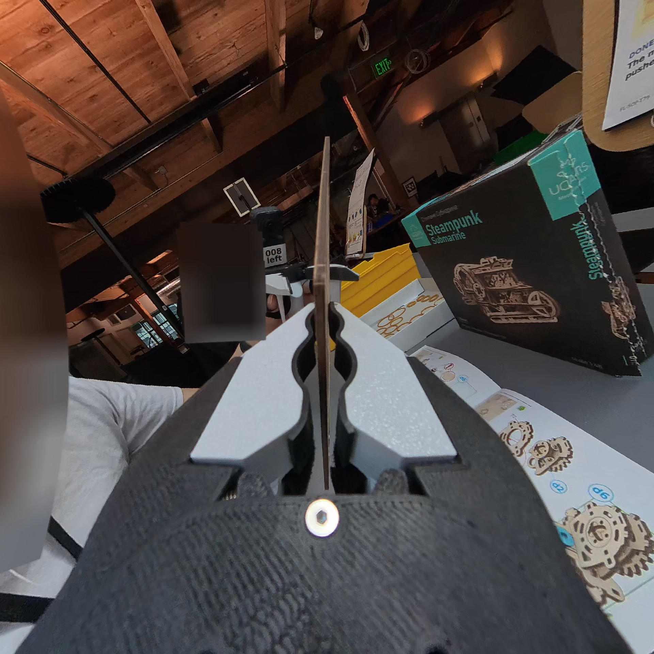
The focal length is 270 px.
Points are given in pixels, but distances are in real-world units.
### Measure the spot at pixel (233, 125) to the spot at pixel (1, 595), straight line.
Best guess: 5.775 m.

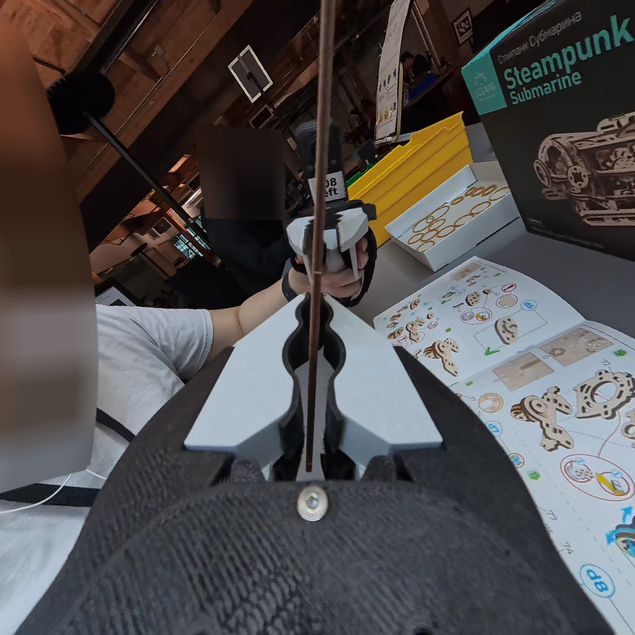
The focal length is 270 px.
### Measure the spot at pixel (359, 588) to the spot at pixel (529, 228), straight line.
Best guess: 0.352 m.

